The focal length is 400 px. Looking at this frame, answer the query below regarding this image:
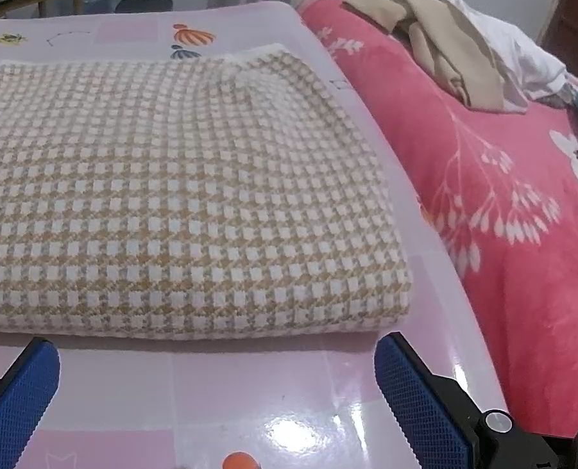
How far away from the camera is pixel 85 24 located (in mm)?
492

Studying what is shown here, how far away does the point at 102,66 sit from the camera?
0.995 feet

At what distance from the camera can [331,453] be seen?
0.19 meters

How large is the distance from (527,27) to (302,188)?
9.094 ft

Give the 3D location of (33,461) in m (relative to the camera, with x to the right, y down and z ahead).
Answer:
(-0.125, 0.120, 0.145)

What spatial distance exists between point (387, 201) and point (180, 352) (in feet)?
0.57

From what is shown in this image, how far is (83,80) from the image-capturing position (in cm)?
28.3

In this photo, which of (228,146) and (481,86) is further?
(481,86)

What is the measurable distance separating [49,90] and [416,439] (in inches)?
13.29

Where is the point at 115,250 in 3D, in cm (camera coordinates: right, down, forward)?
(-9.1, 0.9, 19.4)

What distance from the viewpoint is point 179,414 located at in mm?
187

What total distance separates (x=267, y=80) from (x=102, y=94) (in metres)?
0.15

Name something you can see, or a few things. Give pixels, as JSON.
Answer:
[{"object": "pink blanket", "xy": [561, 229]}]

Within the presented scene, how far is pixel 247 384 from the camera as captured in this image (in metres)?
0.21

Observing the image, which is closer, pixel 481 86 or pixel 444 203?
pixel 444 203

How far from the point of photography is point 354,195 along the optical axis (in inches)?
10.64

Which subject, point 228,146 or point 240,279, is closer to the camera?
point 240,279

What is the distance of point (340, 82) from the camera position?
0.45 metres
